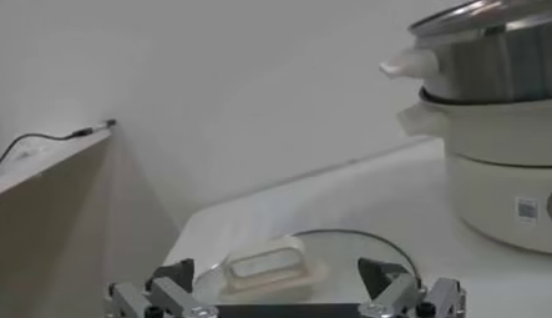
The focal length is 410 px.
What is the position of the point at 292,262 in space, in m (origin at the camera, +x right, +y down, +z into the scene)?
(0.016, 0.107, 0.422)

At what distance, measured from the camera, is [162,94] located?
760 millimetres

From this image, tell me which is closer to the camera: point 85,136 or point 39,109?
point 85,136

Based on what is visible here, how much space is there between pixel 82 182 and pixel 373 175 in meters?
0.568

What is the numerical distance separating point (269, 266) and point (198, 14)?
0.480 metres

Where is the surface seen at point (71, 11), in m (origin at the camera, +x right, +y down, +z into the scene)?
(-0.371, -0.266, 0.727)

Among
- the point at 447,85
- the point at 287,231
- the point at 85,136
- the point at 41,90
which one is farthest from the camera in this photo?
the point at 41,90

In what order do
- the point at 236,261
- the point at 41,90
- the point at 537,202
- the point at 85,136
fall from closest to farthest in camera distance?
the point at 537,202
the point at 236,261
the point at 85,136
the point at 41,90

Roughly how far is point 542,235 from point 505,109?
0.114 m

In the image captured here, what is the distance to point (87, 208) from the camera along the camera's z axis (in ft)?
2.718

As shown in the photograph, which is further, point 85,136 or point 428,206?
point 85,136

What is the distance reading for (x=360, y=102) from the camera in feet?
2.440

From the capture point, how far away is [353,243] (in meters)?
0.495

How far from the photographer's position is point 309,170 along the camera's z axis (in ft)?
2.575

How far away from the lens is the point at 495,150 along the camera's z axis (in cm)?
36.1

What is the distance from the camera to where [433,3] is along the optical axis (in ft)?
2.263

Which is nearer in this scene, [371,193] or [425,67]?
[425,67]

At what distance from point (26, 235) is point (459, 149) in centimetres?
86.4

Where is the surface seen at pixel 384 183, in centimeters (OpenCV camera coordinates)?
(16.7, 3.9, 64.3)

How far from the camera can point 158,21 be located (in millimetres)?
723

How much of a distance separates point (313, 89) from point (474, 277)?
447mm

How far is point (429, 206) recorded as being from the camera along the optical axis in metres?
0.528

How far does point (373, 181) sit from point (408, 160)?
0.279 ft
